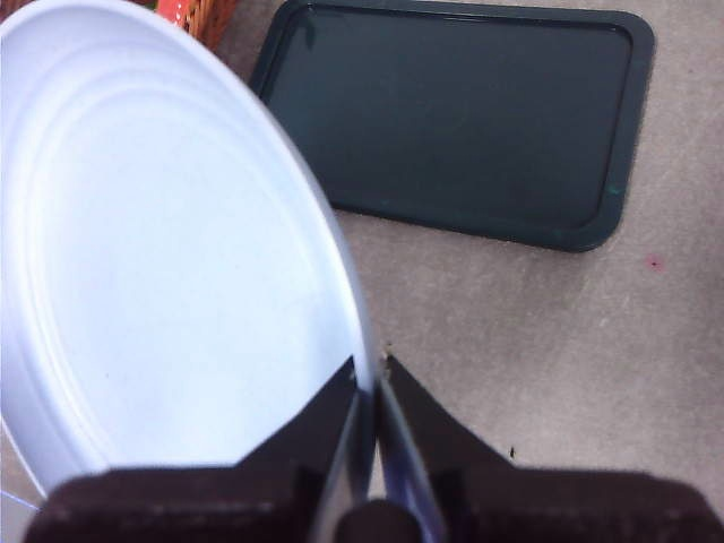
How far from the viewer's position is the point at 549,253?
0.307 meters

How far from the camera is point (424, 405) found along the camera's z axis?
0.332ft

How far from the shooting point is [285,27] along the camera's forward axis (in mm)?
396

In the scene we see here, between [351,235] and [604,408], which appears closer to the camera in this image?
[604,408]

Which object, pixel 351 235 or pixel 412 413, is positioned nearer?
pixel 412 413

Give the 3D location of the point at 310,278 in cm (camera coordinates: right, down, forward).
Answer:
(-1.7, 0.3, 14.3)

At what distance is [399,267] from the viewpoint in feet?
1.068

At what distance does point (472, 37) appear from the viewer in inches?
13.98

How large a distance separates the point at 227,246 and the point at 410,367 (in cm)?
17.7

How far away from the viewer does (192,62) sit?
0.133 meters

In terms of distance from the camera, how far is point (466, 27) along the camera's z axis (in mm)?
358

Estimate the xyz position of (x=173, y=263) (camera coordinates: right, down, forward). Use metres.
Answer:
(-0.067, -0.002, 0.173)

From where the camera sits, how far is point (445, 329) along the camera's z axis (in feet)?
1.012

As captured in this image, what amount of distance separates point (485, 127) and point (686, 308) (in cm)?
16.0

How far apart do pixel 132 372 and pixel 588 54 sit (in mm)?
322

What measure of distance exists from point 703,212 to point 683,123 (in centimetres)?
5.7

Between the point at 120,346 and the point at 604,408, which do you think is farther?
the point at 604,408

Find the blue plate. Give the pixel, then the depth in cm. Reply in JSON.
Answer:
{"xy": [148, 284], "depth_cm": 18.1}
